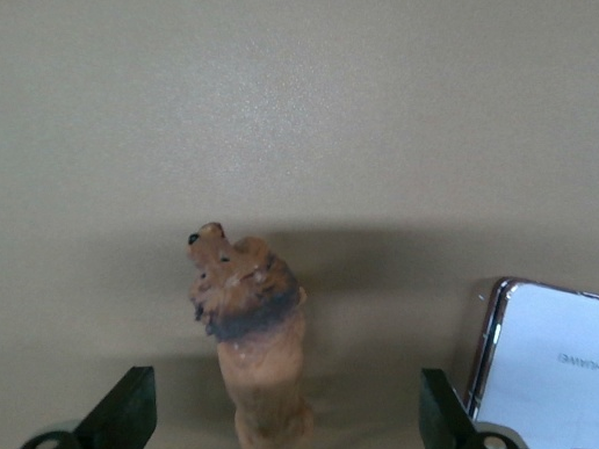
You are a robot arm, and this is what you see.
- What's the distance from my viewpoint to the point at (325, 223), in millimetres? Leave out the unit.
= 204
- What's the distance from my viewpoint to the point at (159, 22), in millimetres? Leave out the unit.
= 195
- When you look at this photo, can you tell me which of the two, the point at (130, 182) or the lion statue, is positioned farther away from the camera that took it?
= point at (130, 182)
